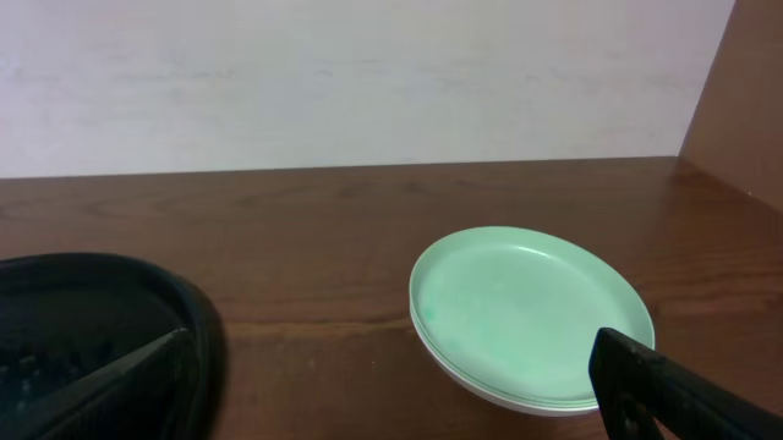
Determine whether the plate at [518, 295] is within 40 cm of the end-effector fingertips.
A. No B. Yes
B
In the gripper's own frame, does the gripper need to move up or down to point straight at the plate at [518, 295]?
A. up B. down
B
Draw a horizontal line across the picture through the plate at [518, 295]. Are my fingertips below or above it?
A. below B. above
A
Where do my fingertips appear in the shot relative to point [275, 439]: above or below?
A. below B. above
B
